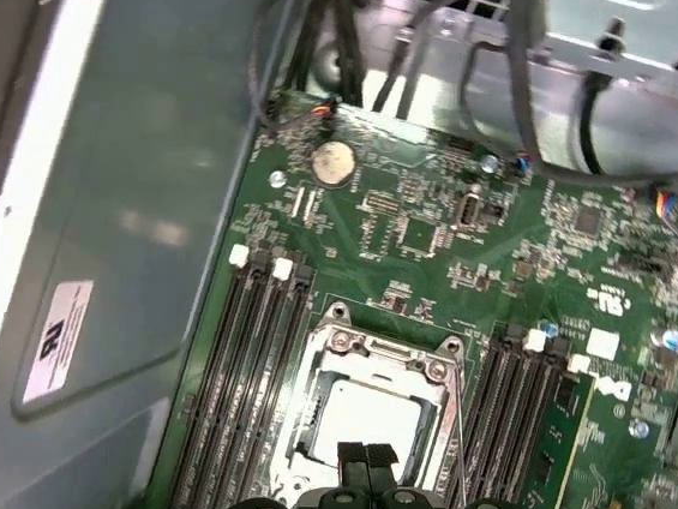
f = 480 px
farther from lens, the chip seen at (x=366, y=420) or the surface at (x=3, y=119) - the chip seen at (x=366, y=420)
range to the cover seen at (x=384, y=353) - 8.6 inches
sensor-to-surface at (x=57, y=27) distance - 3.2 inches
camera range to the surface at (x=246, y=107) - 8.4 inches
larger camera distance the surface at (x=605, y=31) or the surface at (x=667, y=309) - the surface at (x=667, y=309)
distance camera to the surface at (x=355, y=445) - 5.7 inches
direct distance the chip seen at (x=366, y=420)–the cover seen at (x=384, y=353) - 1.2 inches
